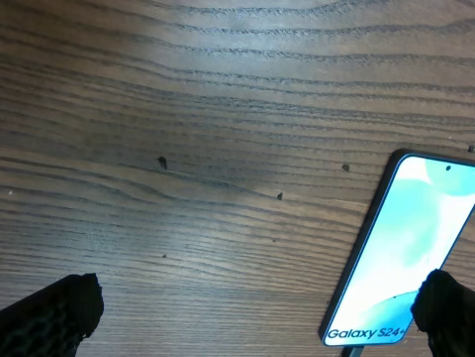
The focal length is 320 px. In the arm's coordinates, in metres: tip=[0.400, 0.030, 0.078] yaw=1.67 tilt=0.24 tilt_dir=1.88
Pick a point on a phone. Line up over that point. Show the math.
Phone: at (433, 184)
Spot straight below the gripper: (206, 179)
Gap right in the picture ≈ 0.141 m
Gap up in the picture ≈ -0.012 m
Picture right, in the arm's axes = (cos(yaw), sin(yaw)) = (cos(1.67), sin(1.67)) = (-0.099, 0.995)
Picture up, in the arm's axes = (-sin(yaw), cos(yaw)) = (-0.995, -0.099)
Move = gap right × picture right + gap up × picture up = 0.141 × (-0.099, 0.995) + (-0.012) × (-0.995, -0.099) = (-0.002, 0.141) m
New position = tip + move = (0.400, 0.030) + (-0.002, 0.141) = (0.398, 0.171) m
Length of the move = √((-0.002)² + 0.141²) = 0.141 m
Already lined up (within 0.02 m)? 0.141 ≥ 0.02, so no
